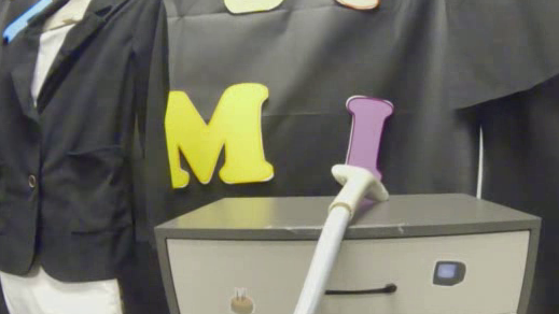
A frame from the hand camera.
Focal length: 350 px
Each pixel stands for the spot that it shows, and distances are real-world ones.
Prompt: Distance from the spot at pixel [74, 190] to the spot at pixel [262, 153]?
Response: 553 mm

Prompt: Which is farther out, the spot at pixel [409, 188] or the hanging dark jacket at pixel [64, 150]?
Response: The spot at pixel [409, 188]

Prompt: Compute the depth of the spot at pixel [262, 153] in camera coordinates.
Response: 970 mm

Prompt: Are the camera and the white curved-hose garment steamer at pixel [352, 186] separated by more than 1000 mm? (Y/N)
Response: N

